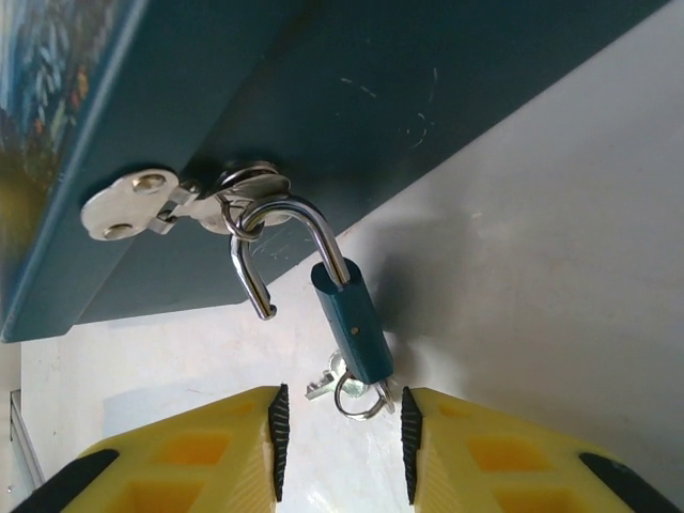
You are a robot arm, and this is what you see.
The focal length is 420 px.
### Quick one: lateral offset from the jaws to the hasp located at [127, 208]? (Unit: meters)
It's 0.037 meters to the left.

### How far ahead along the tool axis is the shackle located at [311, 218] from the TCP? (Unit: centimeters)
Close to 1.2 centimeters.

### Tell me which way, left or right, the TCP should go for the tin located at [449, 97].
Right for the tin located at [449, 97].

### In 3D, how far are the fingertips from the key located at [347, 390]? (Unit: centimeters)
The gap is 3.0 centimeters.

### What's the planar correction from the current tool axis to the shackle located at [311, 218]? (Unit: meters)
Go 0.007 meters to the left and 0.040 meters up.

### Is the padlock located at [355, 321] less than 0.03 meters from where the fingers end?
Yes

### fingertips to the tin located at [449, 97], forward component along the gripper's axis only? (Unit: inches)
The tin located at [449, 97] is 0.6 inches ahead.

